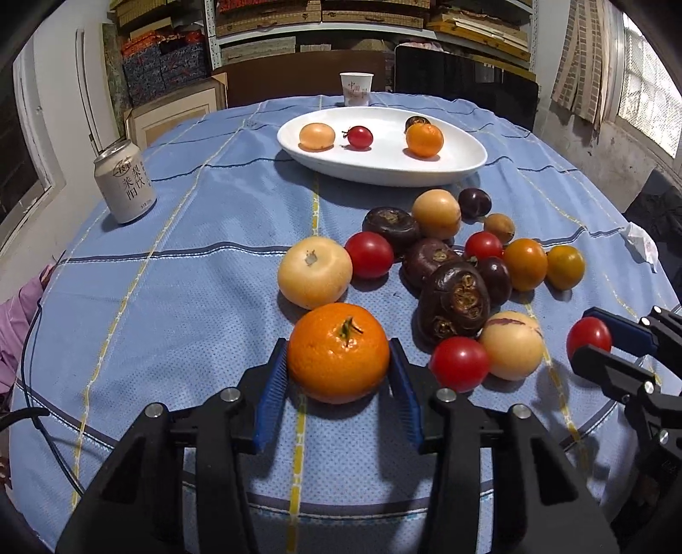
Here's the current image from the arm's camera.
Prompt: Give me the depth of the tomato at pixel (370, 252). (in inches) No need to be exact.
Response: Approx. 6 inches.

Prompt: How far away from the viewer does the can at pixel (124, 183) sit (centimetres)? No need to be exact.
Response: Approx. 20 centimetres.

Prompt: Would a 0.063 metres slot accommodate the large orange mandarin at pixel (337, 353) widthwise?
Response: Yes.

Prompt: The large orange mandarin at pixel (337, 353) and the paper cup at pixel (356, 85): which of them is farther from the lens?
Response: The paper cup.

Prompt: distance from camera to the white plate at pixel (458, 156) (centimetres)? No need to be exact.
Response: Approx. 29 centimetres.

